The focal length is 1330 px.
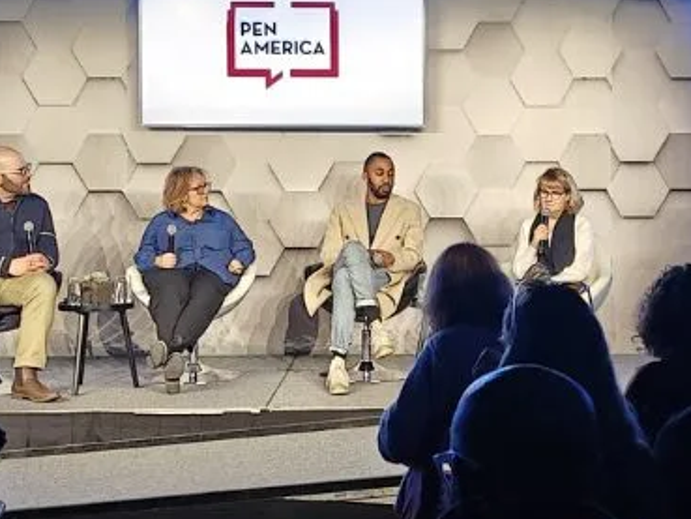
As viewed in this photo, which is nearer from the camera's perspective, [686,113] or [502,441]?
[502,441]

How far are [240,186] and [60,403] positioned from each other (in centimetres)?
234

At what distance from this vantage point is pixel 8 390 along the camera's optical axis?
253 inches

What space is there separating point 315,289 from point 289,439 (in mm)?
1437

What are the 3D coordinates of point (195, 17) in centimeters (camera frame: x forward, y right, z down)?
(786, -89, -144)

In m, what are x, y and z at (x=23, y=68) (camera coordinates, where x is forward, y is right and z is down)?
(7.95, -1.95, -1.16)

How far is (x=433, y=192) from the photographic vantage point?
8065mm

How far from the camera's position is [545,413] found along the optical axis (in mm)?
1475

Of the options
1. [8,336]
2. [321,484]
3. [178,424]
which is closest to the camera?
[321,484]

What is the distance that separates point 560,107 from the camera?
318 inches

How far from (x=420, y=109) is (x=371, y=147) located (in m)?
0.37

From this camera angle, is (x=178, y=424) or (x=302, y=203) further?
(x=302, y=203)

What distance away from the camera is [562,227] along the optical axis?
704cm

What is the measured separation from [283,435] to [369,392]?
80cm

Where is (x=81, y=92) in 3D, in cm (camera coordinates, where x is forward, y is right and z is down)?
(796, -160, -101)

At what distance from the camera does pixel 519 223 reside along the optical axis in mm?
8086

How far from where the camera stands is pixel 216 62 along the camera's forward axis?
310 inches

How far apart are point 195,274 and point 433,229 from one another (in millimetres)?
1875

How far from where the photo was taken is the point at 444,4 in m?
8.06

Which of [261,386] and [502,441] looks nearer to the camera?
[502,441]

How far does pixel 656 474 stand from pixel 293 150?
19.9ft

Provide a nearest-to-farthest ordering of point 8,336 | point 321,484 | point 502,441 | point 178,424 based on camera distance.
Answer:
point 502,441, point 321,484, point 178,424, point 8,336

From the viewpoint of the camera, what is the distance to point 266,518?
4.72m
